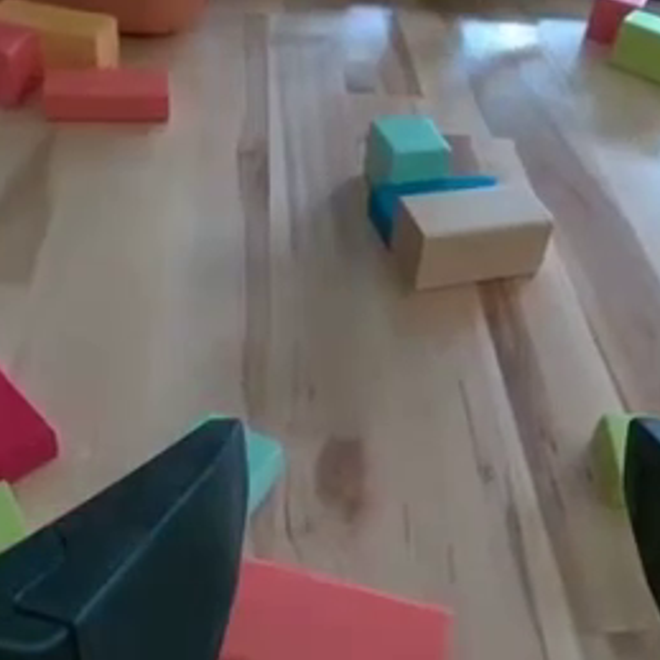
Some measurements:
Q: Is there more horizontal room between the tan block at (472,233) and the left edge of the photo than between it and the right edge?
Options: no | yes
A: yes
Q: Would tapping the tan block at (472,233) from the left move it closer to the middle of the image?
Options: no | yes
A: no
